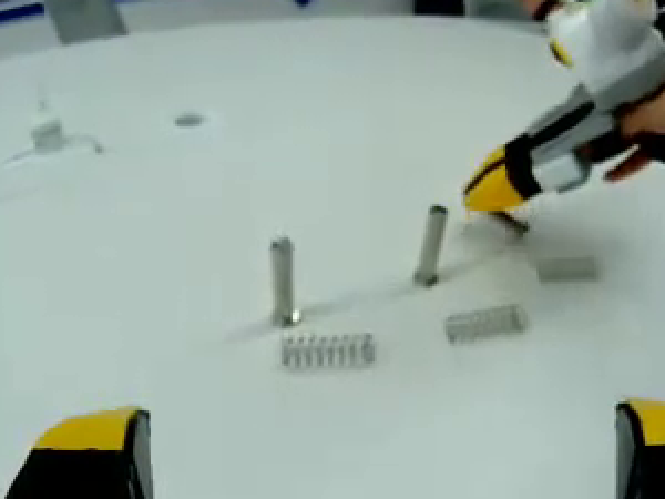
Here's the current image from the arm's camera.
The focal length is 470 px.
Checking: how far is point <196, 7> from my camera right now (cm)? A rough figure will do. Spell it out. One hundred ninety-three centimetres.
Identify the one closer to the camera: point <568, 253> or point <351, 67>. Point <568, 253>.
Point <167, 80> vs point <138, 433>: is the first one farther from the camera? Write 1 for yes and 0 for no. 1
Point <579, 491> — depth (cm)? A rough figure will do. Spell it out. Nineteen centimetres.
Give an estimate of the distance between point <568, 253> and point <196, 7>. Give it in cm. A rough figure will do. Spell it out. Two hundred twelve centimetres.
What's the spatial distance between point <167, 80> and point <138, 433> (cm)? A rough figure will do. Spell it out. Sixty-five centimetres.
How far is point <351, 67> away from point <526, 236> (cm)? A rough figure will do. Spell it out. Forty-eight centimetres.
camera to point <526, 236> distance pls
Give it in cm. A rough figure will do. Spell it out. Thirty-seven centimetres.
